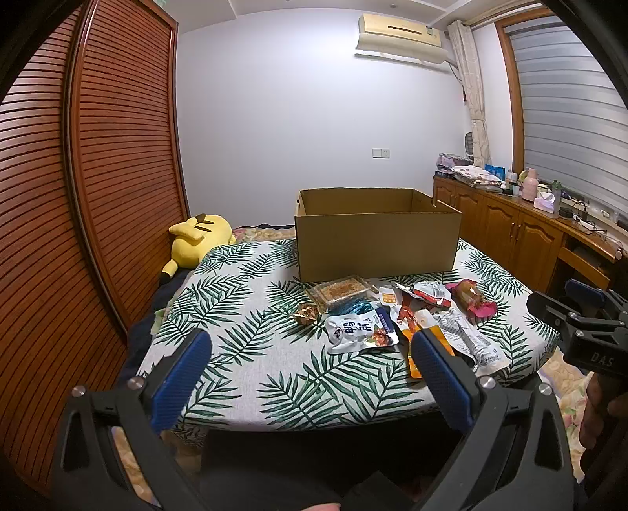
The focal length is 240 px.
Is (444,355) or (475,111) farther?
(475,111)

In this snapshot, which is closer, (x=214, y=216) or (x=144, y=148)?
(x=144, y=148)

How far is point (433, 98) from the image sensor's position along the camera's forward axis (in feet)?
5.750

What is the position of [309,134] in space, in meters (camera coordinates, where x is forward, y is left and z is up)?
(1.902, 0.022, 1.105)

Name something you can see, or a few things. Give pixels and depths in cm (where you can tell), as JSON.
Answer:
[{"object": "open cardboard box", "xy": [377, 243], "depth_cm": 39.3}, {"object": "yellow plush toy", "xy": [196, 240], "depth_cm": 94.5}, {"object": "slatted wooden wardrobe", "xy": [98, 177]}, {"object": "pink-wrapped snack", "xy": [473, 300], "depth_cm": 30.0}, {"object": "leaf-patterned table", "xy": [250, 306], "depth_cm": 36.6}]

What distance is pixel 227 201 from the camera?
2.109m

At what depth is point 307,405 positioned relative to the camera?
0.210 m

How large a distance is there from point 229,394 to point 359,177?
2168mm

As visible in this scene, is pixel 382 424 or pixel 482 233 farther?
pixel 482 233

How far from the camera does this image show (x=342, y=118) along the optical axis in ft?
6.076

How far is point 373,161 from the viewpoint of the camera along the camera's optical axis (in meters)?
2.051

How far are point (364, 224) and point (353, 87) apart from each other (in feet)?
6.625

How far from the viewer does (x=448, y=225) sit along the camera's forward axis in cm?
38.3

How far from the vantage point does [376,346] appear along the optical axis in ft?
0.881

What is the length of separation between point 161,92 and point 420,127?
7.048ft

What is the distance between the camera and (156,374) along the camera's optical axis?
2.68 inches

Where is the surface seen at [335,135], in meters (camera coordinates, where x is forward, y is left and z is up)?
(1.921, -0.202, 1.107)

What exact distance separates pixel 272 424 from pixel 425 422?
0.169m
